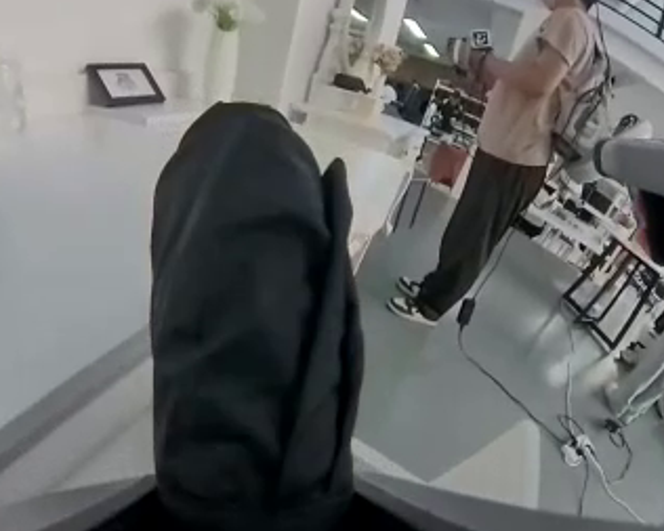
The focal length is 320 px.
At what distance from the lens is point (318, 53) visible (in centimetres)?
135.1

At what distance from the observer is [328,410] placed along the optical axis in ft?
0.260

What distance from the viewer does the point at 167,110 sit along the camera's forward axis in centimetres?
56.6

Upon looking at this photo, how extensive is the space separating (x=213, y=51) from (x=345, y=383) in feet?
2.706

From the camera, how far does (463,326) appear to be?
5.670 ft

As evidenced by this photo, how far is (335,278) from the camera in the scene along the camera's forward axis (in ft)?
0.296

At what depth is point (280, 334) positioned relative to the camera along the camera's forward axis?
0.078 m

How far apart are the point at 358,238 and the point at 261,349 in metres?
0.477

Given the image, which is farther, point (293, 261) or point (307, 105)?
point (307, 105)

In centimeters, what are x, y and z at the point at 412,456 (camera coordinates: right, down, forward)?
(30.0, 62.5, 96.4)

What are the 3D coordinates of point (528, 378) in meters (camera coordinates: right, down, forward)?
(1.057, 0.546, 1.550)

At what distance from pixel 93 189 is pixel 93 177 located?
0.036 m

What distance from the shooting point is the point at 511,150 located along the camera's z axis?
1.201 m

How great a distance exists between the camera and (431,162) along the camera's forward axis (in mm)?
4708

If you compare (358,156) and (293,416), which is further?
(358,156)

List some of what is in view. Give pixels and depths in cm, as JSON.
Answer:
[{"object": "umbrella", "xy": [246, 317], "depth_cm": 7.7}]

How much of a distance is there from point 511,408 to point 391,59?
1.909 m

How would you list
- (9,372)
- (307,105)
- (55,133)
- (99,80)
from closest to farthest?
(9,372) → (55,133) → (99,80) → (307,105)
